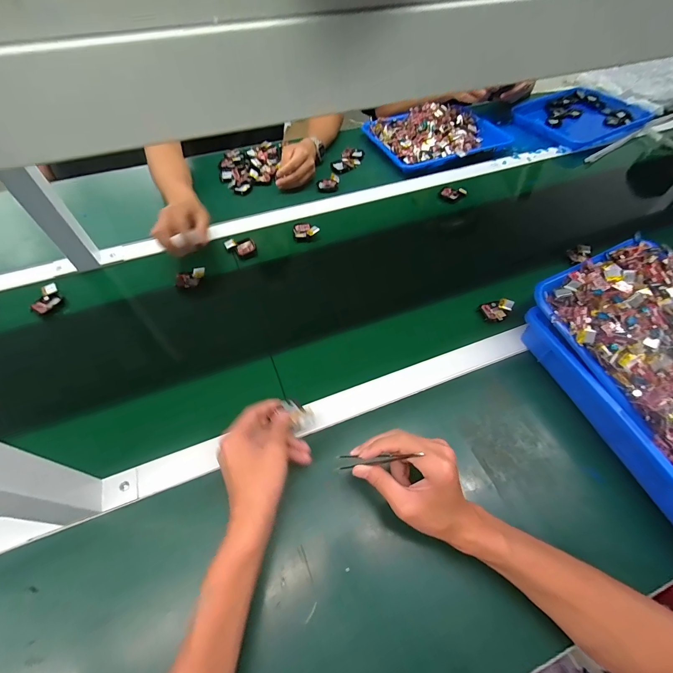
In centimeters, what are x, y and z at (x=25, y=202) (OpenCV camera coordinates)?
(-46.4, -20.0, 49.9)

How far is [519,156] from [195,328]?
87.8 centimetres

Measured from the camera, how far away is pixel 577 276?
0.475 m

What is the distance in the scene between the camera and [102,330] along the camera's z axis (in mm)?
557

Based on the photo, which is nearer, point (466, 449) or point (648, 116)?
point (466, 449)

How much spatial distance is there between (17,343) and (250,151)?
0.629 metres

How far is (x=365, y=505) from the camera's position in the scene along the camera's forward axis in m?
0.399

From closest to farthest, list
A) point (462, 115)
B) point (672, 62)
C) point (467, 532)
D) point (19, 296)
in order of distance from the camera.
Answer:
point (467, 532) < point (19, 296) < point (462, 115) < point (672, 62)

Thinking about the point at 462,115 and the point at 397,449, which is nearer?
the point at 397,449

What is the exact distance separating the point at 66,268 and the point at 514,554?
31.67 inches

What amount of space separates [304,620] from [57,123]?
2.425 ft

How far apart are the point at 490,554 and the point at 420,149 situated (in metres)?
0.823

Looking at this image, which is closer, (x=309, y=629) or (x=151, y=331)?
(x=309, y=629)

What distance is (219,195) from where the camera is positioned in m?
0.739

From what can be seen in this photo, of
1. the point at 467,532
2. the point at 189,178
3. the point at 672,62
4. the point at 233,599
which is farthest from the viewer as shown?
the point at 672,62

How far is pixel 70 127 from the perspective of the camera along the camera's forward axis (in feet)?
1.699

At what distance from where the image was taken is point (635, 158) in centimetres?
133.0

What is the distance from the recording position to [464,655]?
329 millimetres

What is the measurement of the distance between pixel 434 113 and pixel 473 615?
99.0 centimetres

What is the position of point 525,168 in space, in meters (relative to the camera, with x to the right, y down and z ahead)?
(1.155, -1.027, 2.049)

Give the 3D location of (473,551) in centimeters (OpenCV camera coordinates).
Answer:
(13.8, 21.5, 33.5)

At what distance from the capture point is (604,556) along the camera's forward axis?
38.9cm

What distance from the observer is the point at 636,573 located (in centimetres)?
37.5
